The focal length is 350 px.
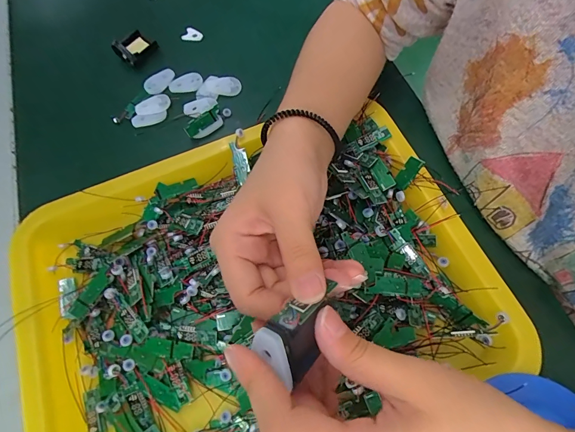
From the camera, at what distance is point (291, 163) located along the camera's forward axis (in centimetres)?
20.2

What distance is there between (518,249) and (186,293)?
0.833 ft

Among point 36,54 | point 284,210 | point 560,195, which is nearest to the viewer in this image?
point 284,210

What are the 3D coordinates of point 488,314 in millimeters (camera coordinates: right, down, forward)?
(140, 68, 243)

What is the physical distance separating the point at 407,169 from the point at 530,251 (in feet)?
0.359

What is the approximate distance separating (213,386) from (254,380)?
127 mm

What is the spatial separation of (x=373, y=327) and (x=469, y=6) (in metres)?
0.222

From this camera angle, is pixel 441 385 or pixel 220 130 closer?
pixel 441 385

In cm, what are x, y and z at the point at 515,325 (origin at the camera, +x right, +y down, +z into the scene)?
(14.9, 7.2, 22.8)

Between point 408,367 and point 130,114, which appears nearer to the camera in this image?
point 408,367

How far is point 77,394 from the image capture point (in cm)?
25.2

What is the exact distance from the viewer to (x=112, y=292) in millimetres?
269

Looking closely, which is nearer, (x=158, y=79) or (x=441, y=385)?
(x=441, y=385)

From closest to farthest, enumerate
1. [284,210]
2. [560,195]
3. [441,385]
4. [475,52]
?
[441,385] → [284,210] → [560,195] → [475,52]

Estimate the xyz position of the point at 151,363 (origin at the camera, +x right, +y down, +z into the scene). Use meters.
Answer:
(-0.098, 0.105, 0.249)

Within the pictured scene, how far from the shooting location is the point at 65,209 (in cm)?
28.5

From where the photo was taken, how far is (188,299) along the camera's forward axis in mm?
259

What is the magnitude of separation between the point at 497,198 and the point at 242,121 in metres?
0.240

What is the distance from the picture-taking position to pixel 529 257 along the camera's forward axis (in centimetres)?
26.4

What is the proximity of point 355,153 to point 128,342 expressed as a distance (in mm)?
229

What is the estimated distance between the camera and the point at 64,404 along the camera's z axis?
0.247 m

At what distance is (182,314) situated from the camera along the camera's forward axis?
258 millimetres

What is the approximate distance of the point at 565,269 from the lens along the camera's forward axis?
23.6 cm
